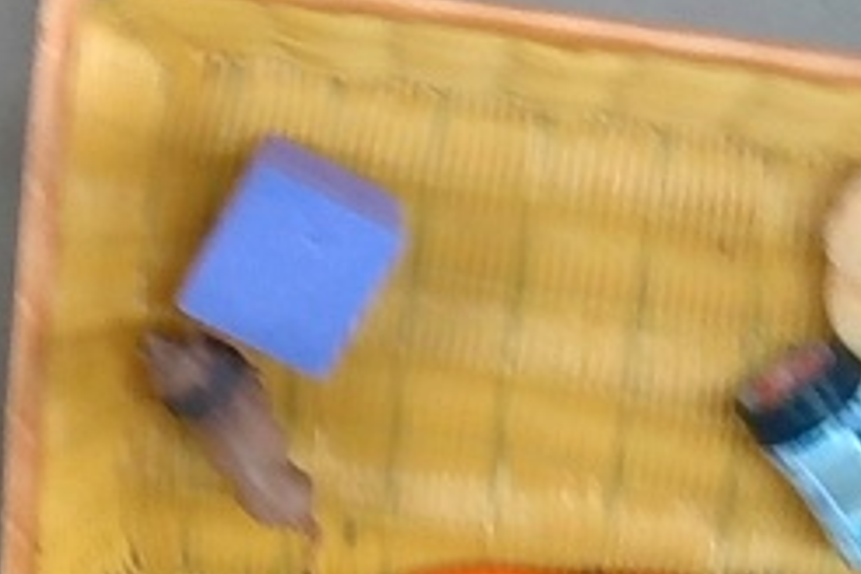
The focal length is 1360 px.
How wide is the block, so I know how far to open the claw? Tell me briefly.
I'd put it at 6.2 cm.
